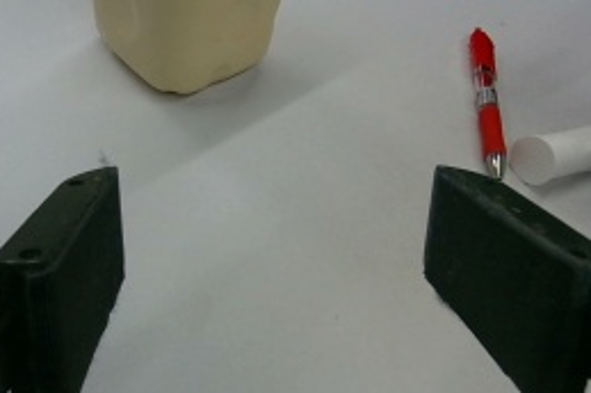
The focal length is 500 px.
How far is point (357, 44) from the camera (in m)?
0.344
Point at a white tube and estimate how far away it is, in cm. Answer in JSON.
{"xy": [553, 156], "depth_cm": 25.7}
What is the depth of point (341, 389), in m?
0.187
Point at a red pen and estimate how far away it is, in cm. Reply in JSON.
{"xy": [482, 44], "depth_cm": 34.4}
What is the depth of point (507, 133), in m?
0.302
